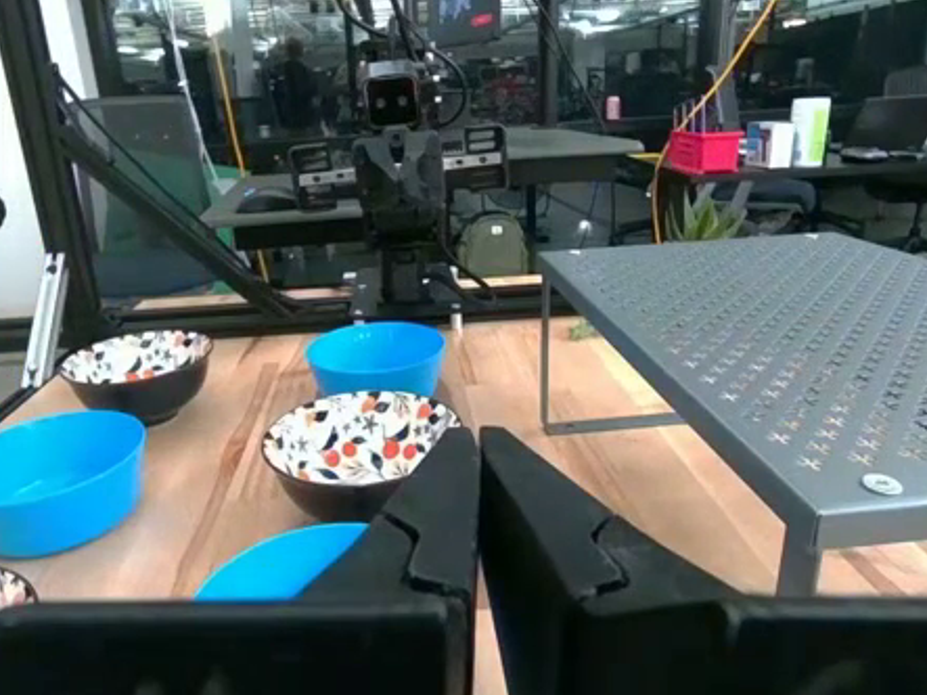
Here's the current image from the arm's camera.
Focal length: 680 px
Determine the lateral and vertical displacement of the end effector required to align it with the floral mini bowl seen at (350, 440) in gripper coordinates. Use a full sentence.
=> To center the floral mini bowl seen at (350, 440) on the tool axis, the gripper moves 2.2in left and 6.6in down.
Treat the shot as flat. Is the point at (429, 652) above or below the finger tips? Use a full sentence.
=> In the shot, the point at (429, 652) is below the finger tips.
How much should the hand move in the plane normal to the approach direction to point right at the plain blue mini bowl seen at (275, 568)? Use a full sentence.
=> The sideways and vertical offset from the gripper's axis to the plain blue mini bowl seen at (275, 568) is 3.1in left and 6.2in down.
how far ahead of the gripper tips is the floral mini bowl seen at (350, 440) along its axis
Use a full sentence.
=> The axial distance from the jaws to the floral mini bowl seen at (350, 440) is 12.2in.
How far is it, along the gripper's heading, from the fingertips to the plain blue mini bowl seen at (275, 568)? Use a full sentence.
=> The gripper's remaining advance to be level with the plain blue mini bowl seen at (275, 568) is 6.6in.
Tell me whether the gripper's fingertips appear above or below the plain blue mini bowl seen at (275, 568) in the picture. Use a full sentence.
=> In the picture, the gripper's fingertips are above the plain blue mini bowl seen at (275, 568).
